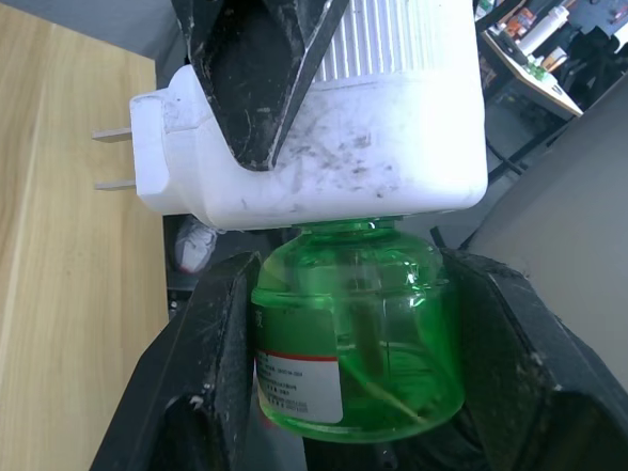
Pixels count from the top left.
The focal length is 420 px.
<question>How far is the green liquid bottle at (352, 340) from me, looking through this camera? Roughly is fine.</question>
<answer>Approx. 72 millimetres</answer>
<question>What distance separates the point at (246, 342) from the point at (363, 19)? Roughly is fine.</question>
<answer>Approx. 59 millimetres</answer>
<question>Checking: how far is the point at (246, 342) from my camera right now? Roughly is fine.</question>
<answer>Approx. 78 millimetres</answer>
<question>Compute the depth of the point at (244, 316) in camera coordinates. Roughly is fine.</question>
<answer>Approx. 77 millimetres</answer>
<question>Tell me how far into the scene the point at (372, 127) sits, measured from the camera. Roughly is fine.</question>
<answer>Approx. 71 millimetres</answer>
